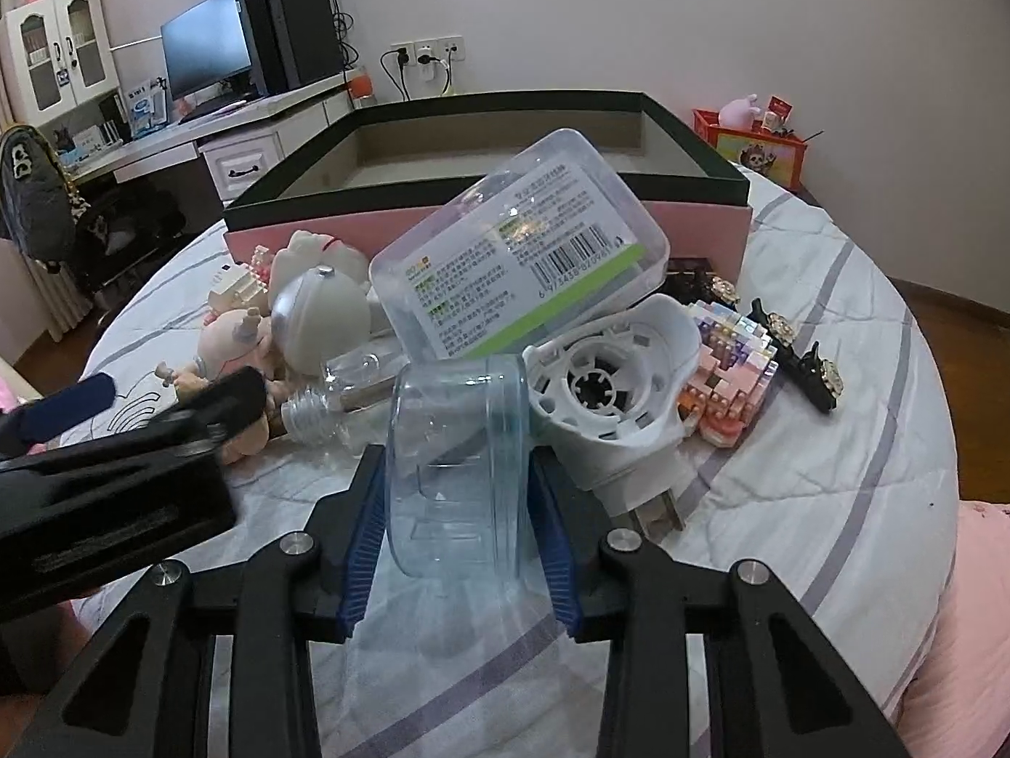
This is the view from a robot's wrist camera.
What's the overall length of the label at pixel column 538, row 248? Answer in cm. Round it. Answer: My estimate is 7cm.
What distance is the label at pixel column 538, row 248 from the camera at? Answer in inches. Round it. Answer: Maybe 5in.
